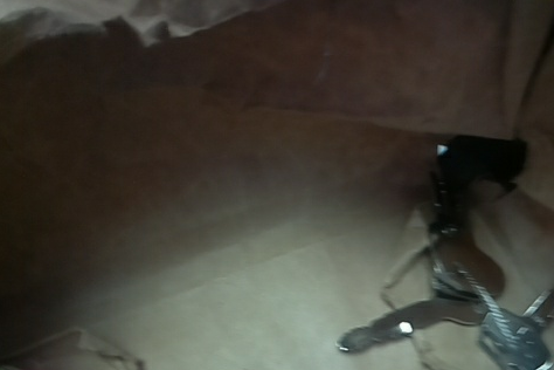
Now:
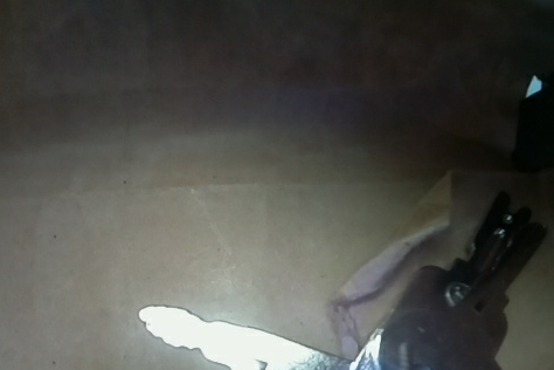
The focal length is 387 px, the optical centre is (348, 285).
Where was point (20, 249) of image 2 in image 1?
[204, 315]
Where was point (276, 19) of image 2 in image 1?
[307, 157]
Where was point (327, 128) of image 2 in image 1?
[342, 202]
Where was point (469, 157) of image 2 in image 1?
[421, 194]
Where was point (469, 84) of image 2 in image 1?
[408, 157]
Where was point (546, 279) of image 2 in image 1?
[484, 243]
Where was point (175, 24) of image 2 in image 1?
[258, 173]
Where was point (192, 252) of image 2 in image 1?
[298, 288]
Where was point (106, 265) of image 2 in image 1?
[257, 308]
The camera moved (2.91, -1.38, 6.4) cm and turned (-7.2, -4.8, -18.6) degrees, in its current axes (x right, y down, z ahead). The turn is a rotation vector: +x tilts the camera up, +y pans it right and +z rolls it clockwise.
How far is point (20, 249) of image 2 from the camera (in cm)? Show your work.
Match in image 1: (204, 315)
Lens distortion: too large to triangulate
Depth ≈ 7.3 cm
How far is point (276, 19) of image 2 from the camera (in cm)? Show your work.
Match in image 1: (307, 157)
Lens distortion: too large to triangulate
Depth ≈ 7.3 cm
